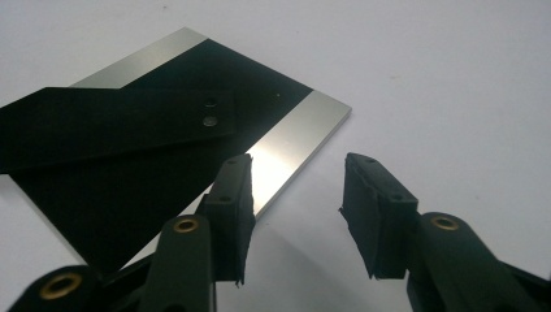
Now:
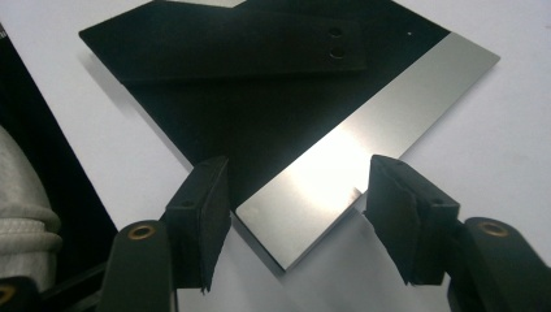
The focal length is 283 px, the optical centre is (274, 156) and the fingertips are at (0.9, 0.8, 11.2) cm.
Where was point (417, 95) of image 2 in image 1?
[285, 148]
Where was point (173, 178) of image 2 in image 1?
[51, 260]
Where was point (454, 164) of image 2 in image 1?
[314, 205]
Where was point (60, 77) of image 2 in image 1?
out of view
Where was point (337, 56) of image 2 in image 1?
[210, 124]
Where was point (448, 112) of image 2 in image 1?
[312, 159]
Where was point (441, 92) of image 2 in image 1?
[303, 144]
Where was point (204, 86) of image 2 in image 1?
[90, 165]
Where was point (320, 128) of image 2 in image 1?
[193, 191]
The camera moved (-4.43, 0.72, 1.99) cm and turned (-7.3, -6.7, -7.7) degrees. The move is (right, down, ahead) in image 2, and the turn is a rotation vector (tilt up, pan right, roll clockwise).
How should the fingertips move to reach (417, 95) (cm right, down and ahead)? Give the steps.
Same point in image 1: (285, 148)
Lens distortion: small
Without the rotation = (285, 148) rotated by (7.3, 6.7, 7.7) degrees = (322, 115)
Disparity in x = 322 - 417 = -95 px
Pixels from centre = 322 - 274 = 48 px
Depth = (focal length * move right - pixels from centre * move ahead) / disparity = (283 * (-4.43) - 48 * 1.99) / (-95) = (-1253.69 - 95.52) / (-95) = -1349.21 / (-95) = 14.2 cm
Right of the camera = (x - centre x) * depth / focal length = (417 - 274) * 14.2 / 283 = 7.2 cm
Down from the camera = (y - centre y) * depth / focal length = (95 - 156) * 14.2 / 283 = -3.1 cm
From the fingertips = (right, down, depth) - fingertips = (7.2, -3.1, 14.2) - (0.9, 0.8, 11.2) = (6.3, -3.9, 3.0) cm
Is that point where the fingertips would close? no
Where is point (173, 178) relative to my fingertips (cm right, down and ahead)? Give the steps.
Same point in image 1: (51, 260)
Lens distortion: small
Without the rotation = (51, 260) rotated by (7.3, 6.7, 7.7) degrees = (98, 189)
Disparity in x = 98 - 173 = -75 px
Pixels from centre = 98 - 274 = -176 px
Depth = (focal length * move right - pixels from centre * move ahead) / disparity = (283 * (-4.43) - (-176) * 1.99) / (-75) = (-1253.69 - (-350.24)) / (-75) = -903.45 / (-75) = 12.0 cm
Right of the camera = (x - centre x) * depth / focal length = (173 - 274) * 12.0 / 283 = -4.3 cm
Down from the camera = (y - centre y) * depth / focal length = (178 - 156) * 12.0 / 283 = 0.9 cm
From the fingertips = (right, down, depth) - fingertips = (-4.3, 0.9, 12.0) - (0.9, 0.8, 11.2) = (-5.2, 0.1, 0.8) cm
Is that point where the fingertips would close? no
